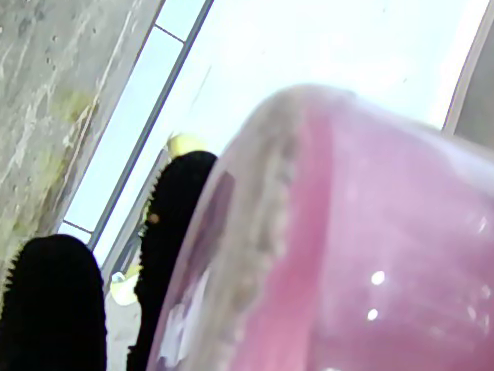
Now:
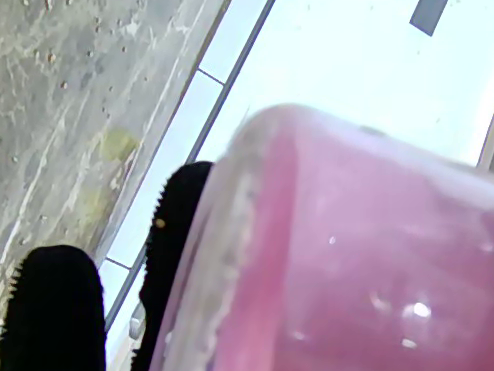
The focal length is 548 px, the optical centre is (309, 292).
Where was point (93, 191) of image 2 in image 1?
[43, 148]
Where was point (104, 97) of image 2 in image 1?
[47, 46]
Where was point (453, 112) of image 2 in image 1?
[419, 72]
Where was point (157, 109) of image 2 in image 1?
[111, 64]
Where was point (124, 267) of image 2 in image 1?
[87, 232]
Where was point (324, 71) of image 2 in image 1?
[288, 29]
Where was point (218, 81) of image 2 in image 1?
[177, 38]
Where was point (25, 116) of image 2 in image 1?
out of view
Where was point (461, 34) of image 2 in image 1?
out of view
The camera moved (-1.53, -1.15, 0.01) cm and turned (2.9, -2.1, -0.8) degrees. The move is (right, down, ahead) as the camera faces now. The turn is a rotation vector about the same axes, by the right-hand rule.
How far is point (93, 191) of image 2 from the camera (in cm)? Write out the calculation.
Match in image 1: (43, 148)
Lens distortion: small
Corrected for the turn = (43, 148) rotated by (-2.9, 2.1, 0.8) degrees = (72, 176)
Parallax in x = 72 - 93 = -21 px
Pixels from centre = 72 - 309 = -237 px
Depth = (focal length * move right - pixels from centre * move ahead) / parallax = (548 * (-1.53) - (-237) * 0.01) / (-21) = (-838.44 - (-2.37)) / (-21) = -836.07 / (-21) = 39.8 cm
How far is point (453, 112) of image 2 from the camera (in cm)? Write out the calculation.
Match in image 1: (419, 72)
Lens distortion: small
Corrected for the turn = (419, 72) rotated by (-2.9, 2.1, 0.8) degrees = (441, 104)
Parallax in x = 441 - 453 = -12 px
Pixels from centre = 441 - 309 = 132 px
Depth = (focal length * move right - pixels from centre * move ahead) / parallax = (548 * (-1.53) - 132 * 0.01) / (-12) = (-838.44 - 1.32) / (-12) = -839.76 / (-12) = 70.0 cm
